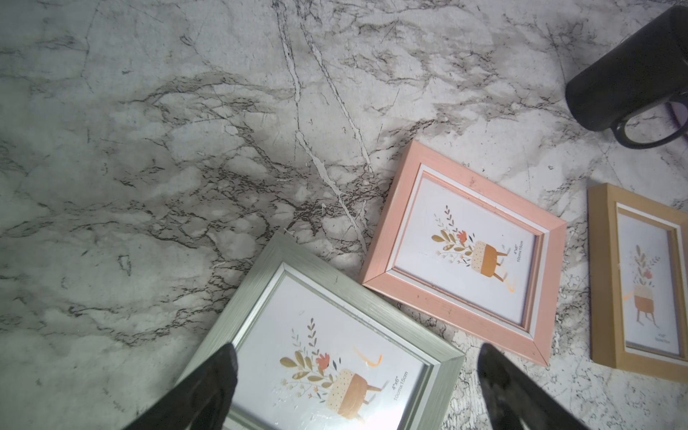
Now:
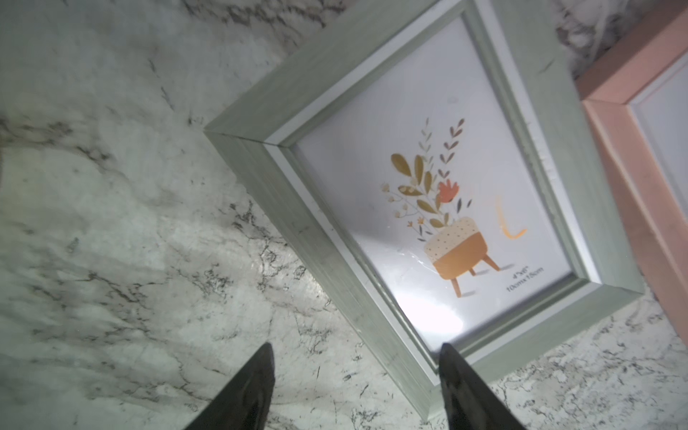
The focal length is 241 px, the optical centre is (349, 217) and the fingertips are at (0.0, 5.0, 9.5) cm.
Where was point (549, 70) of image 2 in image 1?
[338, 281]
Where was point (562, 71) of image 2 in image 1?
[344, 278]
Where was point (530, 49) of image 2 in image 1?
[324, 275]
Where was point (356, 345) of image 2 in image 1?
out of view
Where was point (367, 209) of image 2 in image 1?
[277, 402]
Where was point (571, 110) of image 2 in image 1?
[359, 290]
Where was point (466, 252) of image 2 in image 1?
[354, 391]
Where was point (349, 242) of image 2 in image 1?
out of view
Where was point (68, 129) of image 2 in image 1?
out of view
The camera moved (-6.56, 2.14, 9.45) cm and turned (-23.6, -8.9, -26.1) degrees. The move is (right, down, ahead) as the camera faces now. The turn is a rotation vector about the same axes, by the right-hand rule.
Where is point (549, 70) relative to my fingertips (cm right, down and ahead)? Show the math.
In image 1: (338, 281)
Lens distortion: small
With the camera's turn undone = (338, 281) rotated by (23.6, 8.9, 26.1) degrees = (370, 181)
Disparity in x = 370 − 549 = -179 px
Pixels from centre = 370 − 349 = 21 px
Depth = (focal length × move right − pixels from centre × move ahead) / disparity = (241 × (-6.56) − 21 × 9.45) / (-179) = (-1580.96 − 198.45) / (-179) = -1779.41 / (-179) = 9.9 cm
Right of the camera ≈ 8.3 cm
Down from the camera ≈ -5.7 cm
From the fingertips = (right, down, depth) − fingertips = (8.3, -5.7, 9.9) − (0.0, 5.0, 9.5) = (8.3, -10.7, 0.4) cm
Would the fingertips close on that exact spot? no
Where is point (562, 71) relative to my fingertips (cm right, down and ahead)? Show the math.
In image 1: (344, 278)
Lens distortion: small
With the camera's turn undone = (344, 278) rotated by (23.6, 8.9, 26.1) degrees = (377, 181)
Disparity in x = 377 − 562 = -185 px
Pixels from centre = 377 − 349 = 28 px
Depth = (focal length × move right − pixels from centre × move ahead) / disparity = (241 × (-6.56) − 28 × 9.45) / (-185) = (-1580.96 − 264.6) / (-185) = -1845.56 / (-185) = 10.0 cm
Right of the camera ≈ 8.8 cm
Down from the camera ≈ -5.7 cm
From the fingertips = (right, down, depth) − fingertips = (8.8, -5.7, 10.0) − (0.0, 5.0, 9.5) = (8.8, -10.7, 0.5) cm
Would the fingertips close on that exact spot? no
